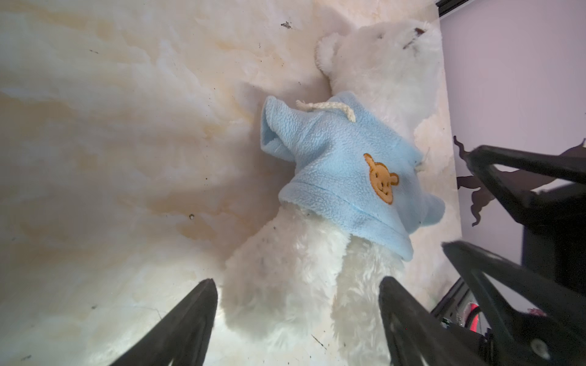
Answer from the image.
1. Would you say the surface at (513, 154) is behind the teddy bear at (374, 72), depth-wise, from the camera's view? True or false?
false
2. Tell me how far into the scene the shirt at (323, 152) sits, measured from the camera. Roughly is fine.
~15 centimeters
3. I want to know how far the surface at (388, 207) is from the camera. Roughly is fine.
~15 centimeters
4. Is it the case that the surface at (374, 45) is closer to the camera than the surface at (370, 270)? True or false?
false
5. Estimate how far the shirt at (323, 152) lies from the surface at (513, 154) in the physical scene. Roughly is fine.
~12 centimeters
6. Estimate the distance between the camera and the surface at (447, 20). Roughly is fine.
~64 centimeters
